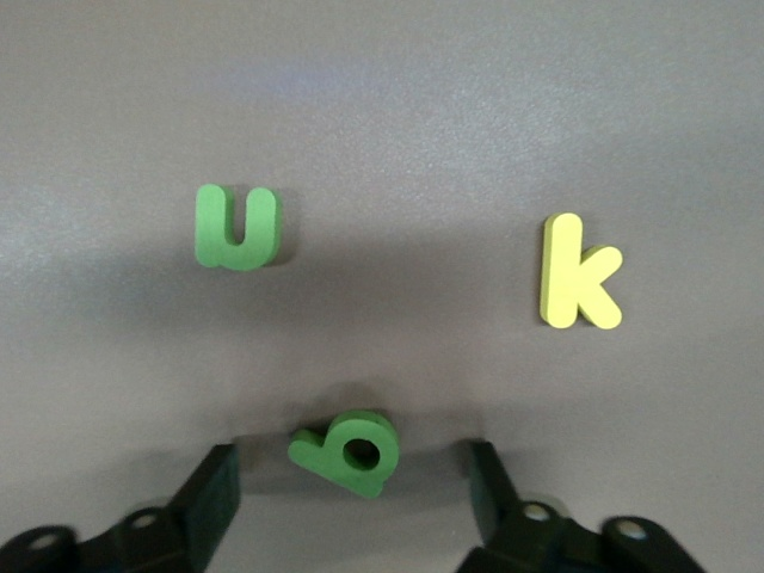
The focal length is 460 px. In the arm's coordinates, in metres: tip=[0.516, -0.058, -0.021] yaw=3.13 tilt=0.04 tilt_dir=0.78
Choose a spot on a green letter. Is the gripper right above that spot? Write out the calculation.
Green letter: at (346, 451)
Going straight down, the gripper lands at: (354, 456)
Error right in the picture ≈ -0.001 m
Error up in the picture ≈ 0.011 m
Picture right, in the arm's axes = (cos(yaw), sin(yaw)) = (cos(3.13), sin(3.13)) = (-1.000, 0.012)
Picture up, in the arm's axes = (-sin(yaw), cos(yaw)) = (-0.012, -1.000)
Move = error right × picture right + error up × picture up = -0.001 × (-1.000, 0.012) + 0.011 × (-0.012, -1.000) = (0.001, -0.011) m
Goal = tip + move = (0.516, -0.058) + (0.001, -0.011) = (0.517, -0.069) m
Distance to move = √(0.001² + (-0.011)²) = 0.011 m
Lined up (within 0.02 m)? 0.011 < 0.02, so yes
